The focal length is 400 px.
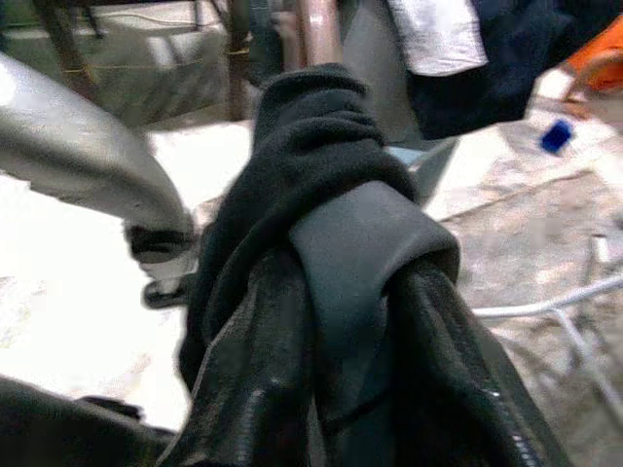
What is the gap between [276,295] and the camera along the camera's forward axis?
6.7 cm

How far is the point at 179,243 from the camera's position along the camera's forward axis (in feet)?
1.878

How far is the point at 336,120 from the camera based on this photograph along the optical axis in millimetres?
99

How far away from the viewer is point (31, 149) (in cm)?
31.7

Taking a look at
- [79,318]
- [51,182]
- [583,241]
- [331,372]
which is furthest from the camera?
[583,241]

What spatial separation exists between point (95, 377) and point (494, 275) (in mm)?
925

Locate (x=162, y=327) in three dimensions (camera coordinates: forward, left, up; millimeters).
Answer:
(816, 310, -205)

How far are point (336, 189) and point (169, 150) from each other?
1.024 metres

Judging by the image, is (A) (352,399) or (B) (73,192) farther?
(B) (73,192)

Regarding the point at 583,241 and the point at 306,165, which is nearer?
the point at 306,165

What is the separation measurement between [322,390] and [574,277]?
118.4 cm

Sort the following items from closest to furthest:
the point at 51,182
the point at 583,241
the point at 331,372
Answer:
the point at 331,372
the point at 51,182
the point at 583,241

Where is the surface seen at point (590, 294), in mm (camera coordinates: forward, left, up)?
(779, -553, -130)

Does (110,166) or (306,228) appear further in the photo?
(110,166)

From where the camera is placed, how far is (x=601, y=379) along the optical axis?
787mm

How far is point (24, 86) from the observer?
1.021 feet

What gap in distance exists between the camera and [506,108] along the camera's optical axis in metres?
0.591

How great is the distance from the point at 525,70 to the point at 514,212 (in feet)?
2.048

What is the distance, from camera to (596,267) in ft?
3.469

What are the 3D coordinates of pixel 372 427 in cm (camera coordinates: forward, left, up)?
(7.2, -1.1, -3.6)

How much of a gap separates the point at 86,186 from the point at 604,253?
3.938 ft

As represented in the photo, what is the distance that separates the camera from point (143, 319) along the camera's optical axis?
81.8cm

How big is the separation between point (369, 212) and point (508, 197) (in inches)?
46.55
